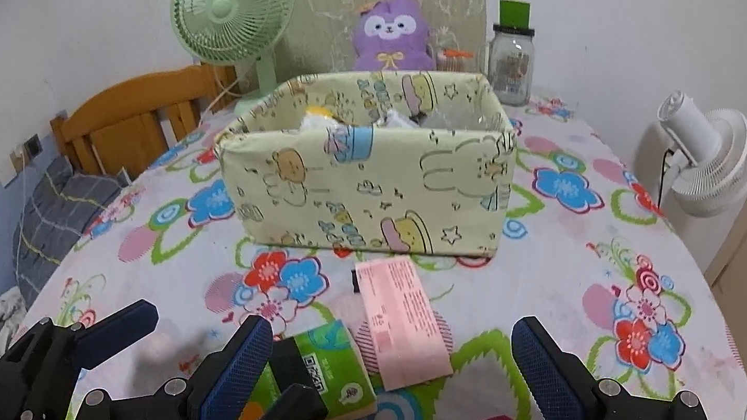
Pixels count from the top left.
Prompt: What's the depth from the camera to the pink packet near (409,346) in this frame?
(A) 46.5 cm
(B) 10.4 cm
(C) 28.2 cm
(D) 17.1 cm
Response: D

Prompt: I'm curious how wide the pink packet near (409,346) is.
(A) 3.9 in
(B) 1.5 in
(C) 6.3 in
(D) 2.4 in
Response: B

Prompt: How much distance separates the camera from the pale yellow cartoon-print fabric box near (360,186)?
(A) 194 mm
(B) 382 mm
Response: A

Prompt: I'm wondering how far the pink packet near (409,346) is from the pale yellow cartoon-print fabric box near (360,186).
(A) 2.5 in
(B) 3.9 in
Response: B

